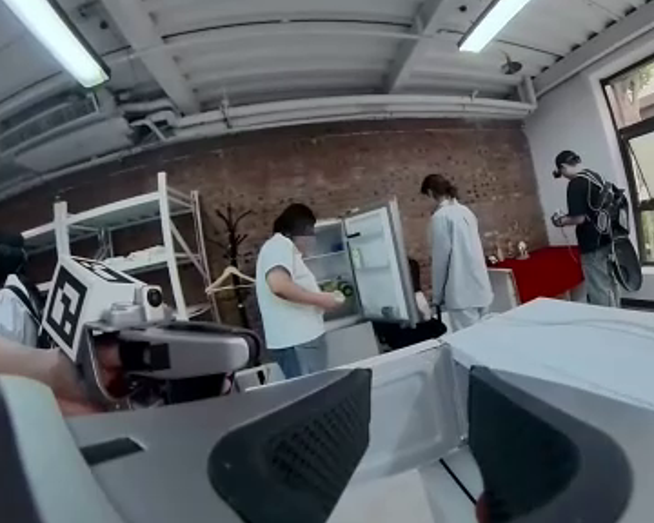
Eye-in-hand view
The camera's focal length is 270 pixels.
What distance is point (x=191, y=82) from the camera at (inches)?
89.0 in from the camera.

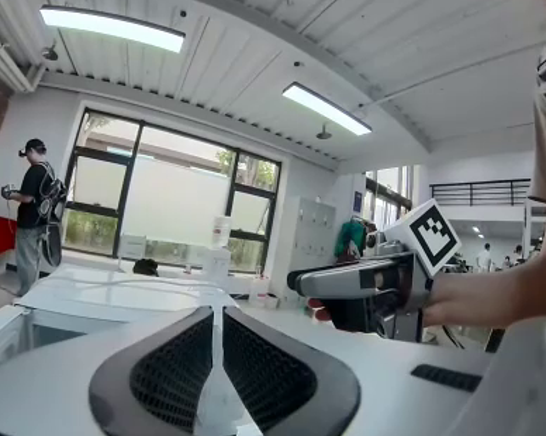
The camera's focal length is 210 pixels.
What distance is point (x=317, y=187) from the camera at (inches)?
173.9 in from the camera.

